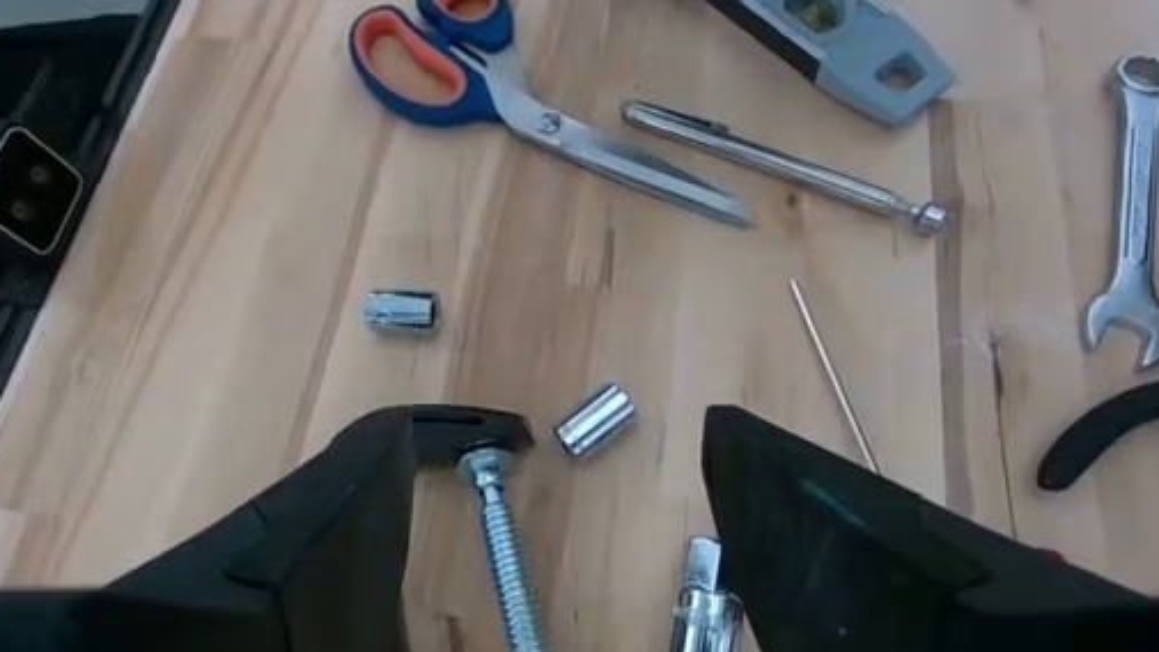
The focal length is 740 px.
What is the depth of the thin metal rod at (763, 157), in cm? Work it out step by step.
Actual span ≈ 12.9 cm
Edge pixels: (626, 107), (945, 223)
Span in pixels = sqrt((945 - 626)^2 + (223 - 107)^2) = 339 px
Depth = focal length * actual span / span in pixels = 740 * 12.9 / 339 = 28.2 cm
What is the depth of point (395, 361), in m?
0.288
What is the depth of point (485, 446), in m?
0.251
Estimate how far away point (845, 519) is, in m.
0.071
